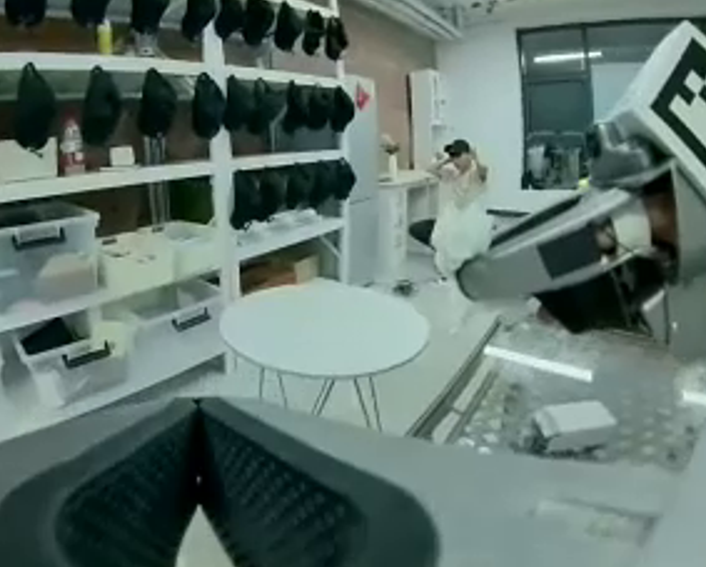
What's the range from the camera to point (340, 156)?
2.179 metres
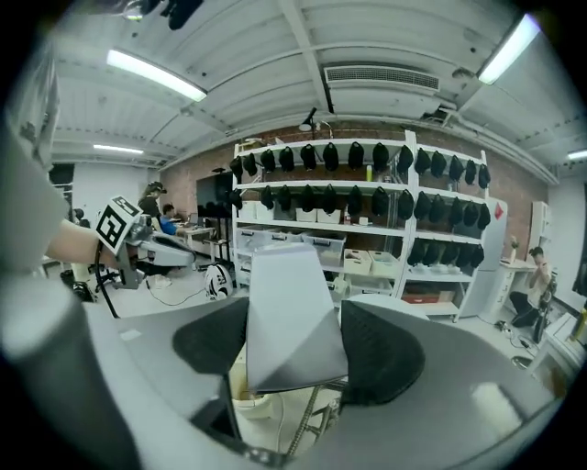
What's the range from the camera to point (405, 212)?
1.010 metres
